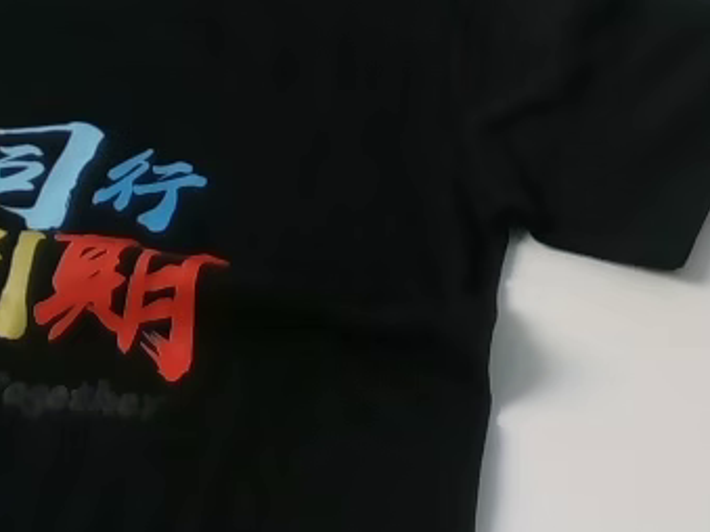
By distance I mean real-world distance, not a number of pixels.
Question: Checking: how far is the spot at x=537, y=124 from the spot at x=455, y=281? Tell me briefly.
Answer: 0.092 m or so.

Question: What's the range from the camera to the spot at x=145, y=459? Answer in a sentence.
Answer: It's about 0.422 m away.

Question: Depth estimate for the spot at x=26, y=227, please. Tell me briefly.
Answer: Somewhere near 0.490 m.

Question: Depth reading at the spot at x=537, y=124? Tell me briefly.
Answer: Looks like 0.520 m.

